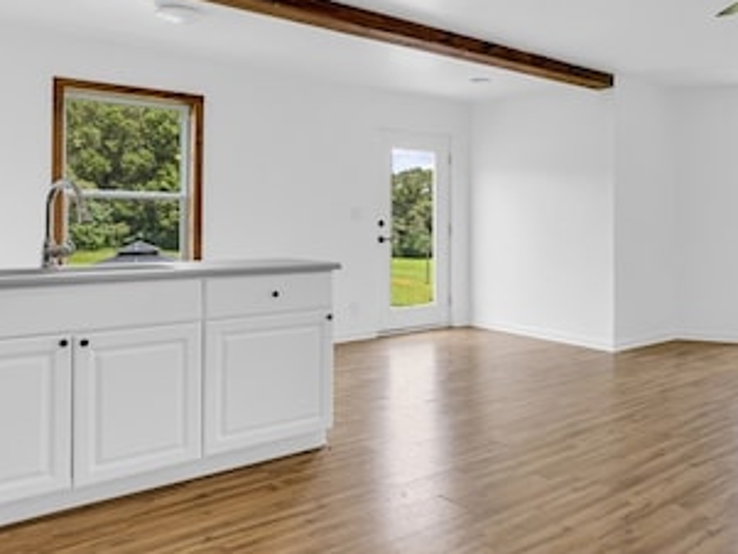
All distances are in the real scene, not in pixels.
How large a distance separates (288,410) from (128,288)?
954mm

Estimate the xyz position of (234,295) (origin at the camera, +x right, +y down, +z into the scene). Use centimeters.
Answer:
(-58, 7, 351)

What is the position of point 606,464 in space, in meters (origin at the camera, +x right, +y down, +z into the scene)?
(1.13, 0.88, 3.45)

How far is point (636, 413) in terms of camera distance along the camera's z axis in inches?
169

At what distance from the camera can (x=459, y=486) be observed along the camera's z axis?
3.28m

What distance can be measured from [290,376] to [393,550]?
3.91ft

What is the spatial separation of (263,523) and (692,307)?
5.21 meters

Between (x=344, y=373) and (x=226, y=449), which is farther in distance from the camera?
(x=344, y=373)

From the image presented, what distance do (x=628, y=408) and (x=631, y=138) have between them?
9.32 ft

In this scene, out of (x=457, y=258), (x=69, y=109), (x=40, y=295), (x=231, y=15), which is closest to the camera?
(x=40, y=295)

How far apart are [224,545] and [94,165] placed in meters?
3.72

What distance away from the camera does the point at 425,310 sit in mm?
7689

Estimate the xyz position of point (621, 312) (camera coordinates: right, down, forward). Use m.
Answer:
(2.23, 0.32, 6.30)

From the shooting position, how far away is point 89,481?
10.6ft

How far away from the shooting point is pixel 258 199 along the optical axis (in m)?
6.46

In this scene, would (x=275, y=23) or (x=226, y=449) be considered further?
(x=275, y=23)

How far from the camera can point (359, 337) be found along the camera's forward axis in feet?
23.5

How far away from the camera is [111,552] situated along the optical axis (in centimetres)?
288

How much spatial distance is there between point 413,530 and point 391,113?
5.03 meters

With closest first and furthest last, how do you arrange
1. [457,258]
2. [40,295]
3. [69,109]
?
1. [40,295]
2. [69,109]
3. [457,258]

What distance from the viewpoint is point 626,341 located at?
635 centimetres

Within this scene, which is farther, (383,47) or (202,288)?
(383,47)

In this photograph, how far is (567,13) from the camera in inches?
165
